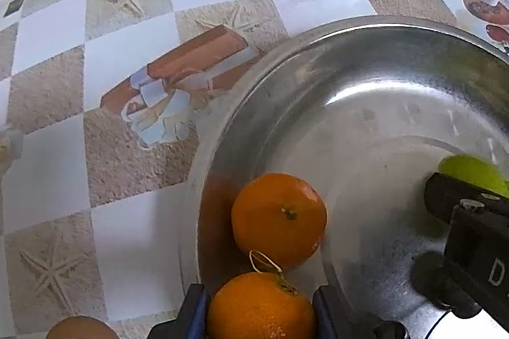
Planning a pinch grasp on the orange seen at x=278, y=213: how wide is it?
3.8 centimeters.
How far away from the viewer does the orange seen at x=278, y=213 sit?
13.5 centimeters.
